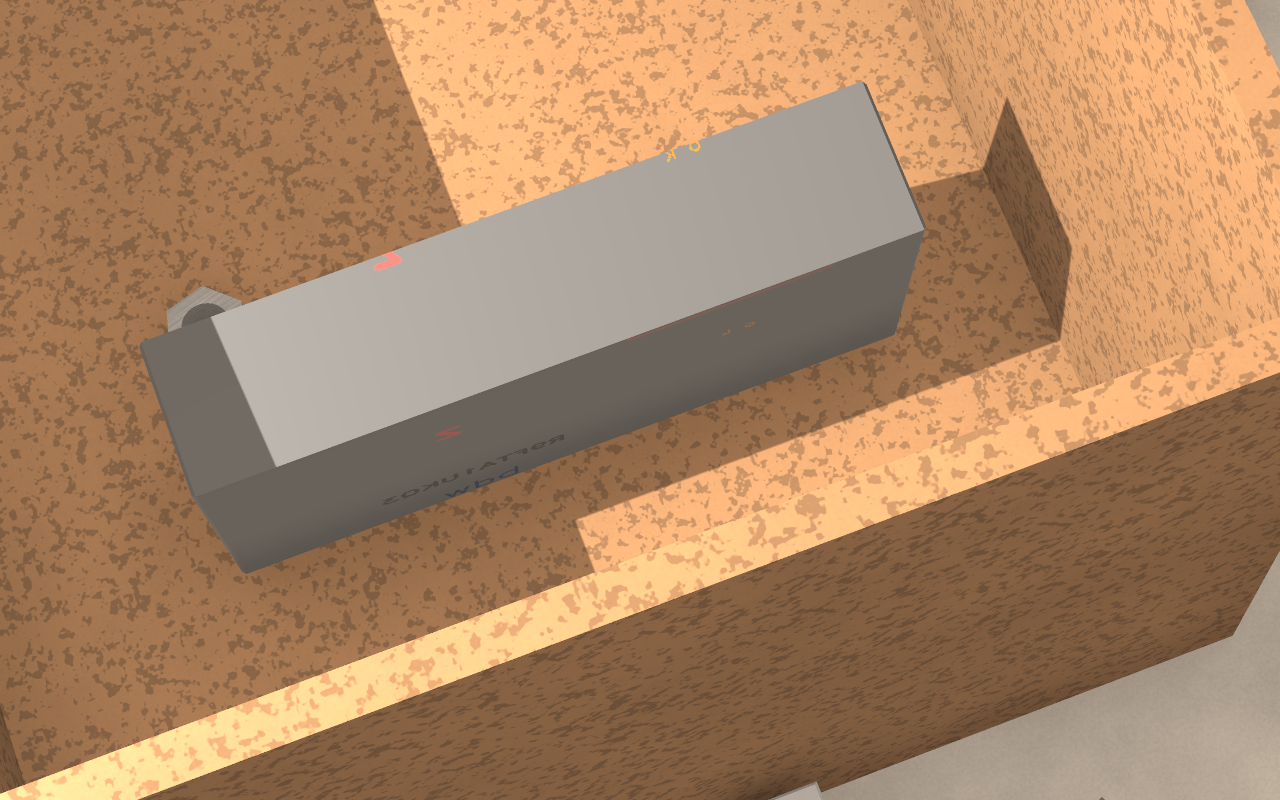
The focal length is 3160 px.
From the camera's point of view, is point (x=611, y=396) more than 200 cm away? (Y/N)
N.

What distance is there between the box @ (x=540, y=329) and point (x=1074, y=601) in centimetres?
13.4 cm.

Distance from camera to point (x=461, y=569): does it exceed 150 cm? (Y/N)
N.

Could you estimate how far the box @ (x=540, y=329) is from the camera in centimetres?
71.0 cm.

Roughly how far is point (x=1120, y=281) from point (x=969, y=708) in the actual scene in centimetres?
10.7 cm.

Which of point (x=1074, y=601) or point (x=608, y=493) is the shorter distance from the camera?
Point (x=1074, y=601).

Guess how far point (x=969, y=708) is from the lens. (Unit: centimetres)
74.2 cm.

